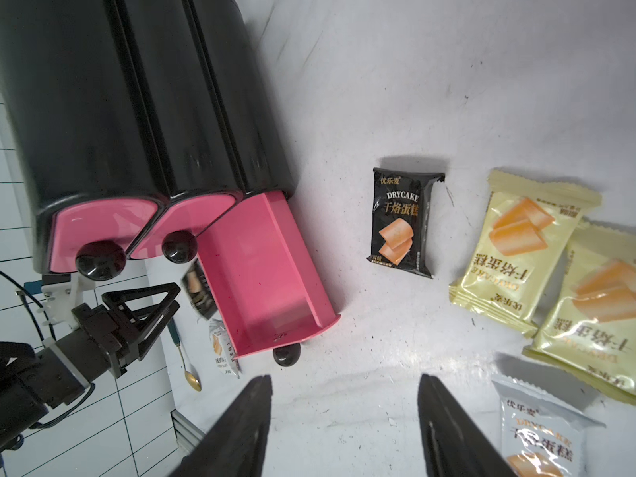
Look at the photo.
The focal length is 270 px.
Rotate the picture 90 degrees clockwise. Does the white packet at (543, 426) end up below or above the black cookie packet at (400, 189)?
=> below
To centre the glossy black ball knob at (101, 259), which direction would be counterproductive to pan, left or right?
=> right
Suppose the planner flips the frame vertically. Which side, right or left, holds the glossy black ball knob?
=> left
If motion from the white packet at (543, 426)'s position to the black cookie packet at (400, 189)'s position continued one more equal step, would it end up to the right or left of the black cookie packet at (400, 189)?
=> left
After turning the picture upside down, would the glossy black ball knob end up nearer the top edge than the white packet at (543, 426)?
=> no
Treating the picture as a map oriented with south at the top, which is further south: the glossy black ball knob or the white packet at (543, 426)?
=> the glossy black ball knob
